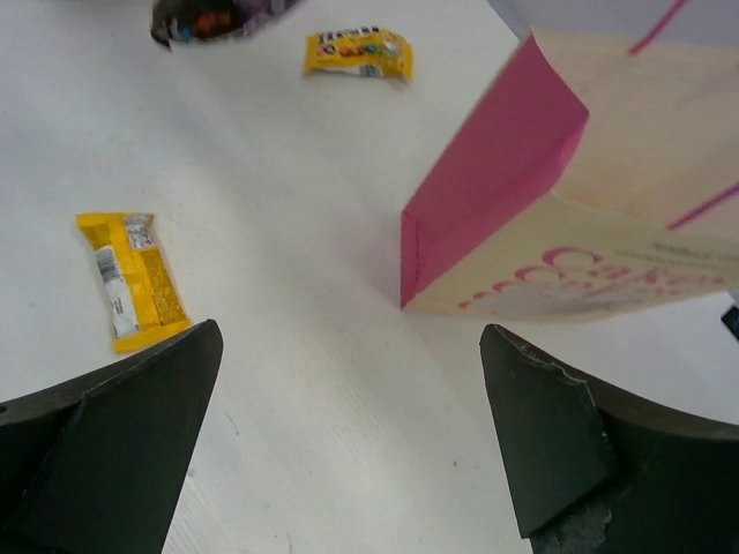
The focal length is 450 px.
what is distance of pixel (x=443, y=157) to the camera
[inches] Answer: 14 inches
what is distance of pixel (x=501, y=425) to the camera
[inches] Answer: 5 inches
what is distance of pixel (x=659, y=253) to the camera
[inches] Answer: 10 inches
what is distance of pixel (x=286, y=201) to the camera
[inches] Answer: 18 inches
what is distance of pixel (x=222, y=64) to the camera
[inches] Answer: 20 inches
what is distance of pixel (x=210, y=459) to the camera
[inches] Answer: 15 inches
